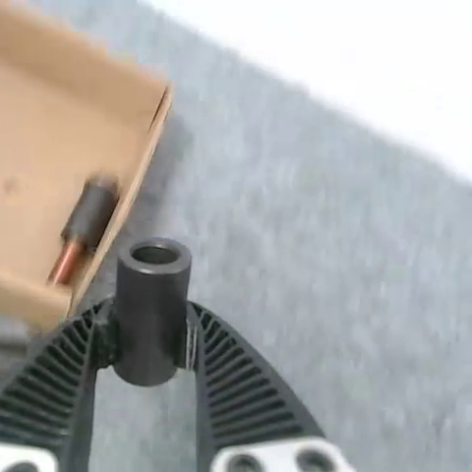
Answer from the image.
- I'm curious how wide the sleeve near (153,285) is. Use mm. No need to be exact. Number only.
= 19
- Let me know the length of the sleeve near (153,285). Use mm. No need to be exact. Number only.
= 41
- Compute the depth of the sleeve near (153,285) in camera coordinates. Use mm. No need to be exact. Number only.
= 106
